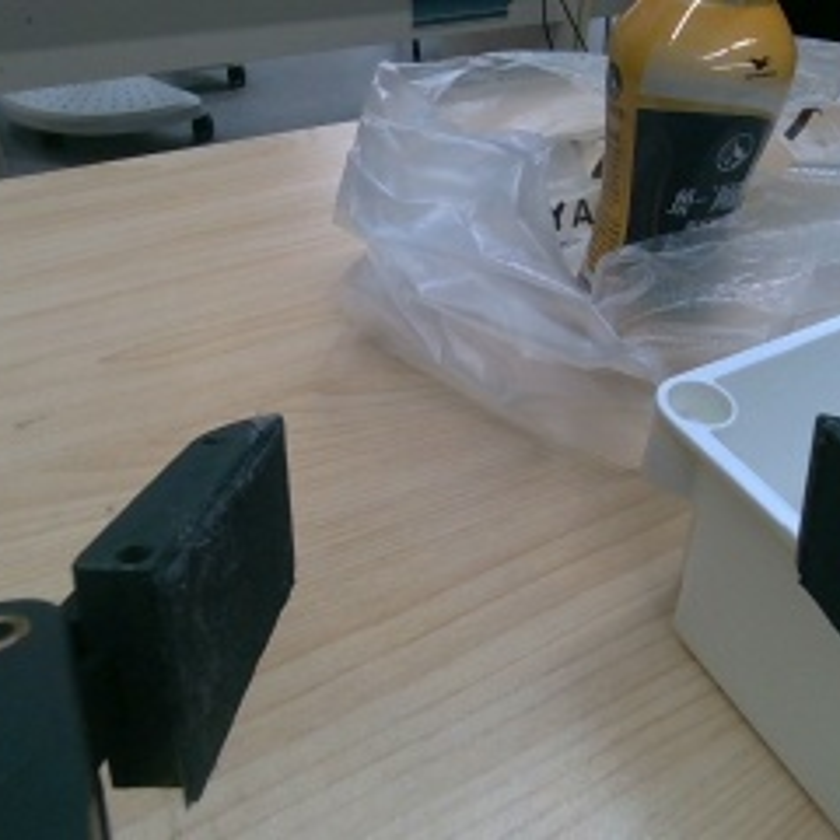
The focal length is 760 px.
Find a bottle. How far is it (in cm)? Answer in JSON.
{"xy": [698, 78], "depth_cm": 22.2}
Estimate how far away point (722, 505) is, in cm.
17.5
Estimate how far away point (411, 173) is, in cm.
24.9
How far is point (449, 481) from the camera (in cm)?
26.5
